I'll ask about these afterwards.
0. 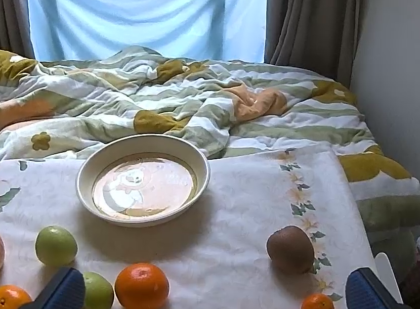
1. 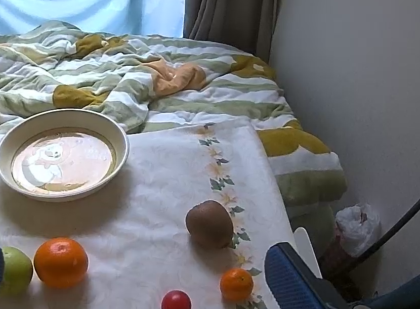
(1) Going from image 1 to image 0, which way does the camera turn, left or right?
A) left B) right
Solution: A)
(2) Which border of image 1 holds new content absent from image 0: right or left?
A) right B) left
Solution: A)
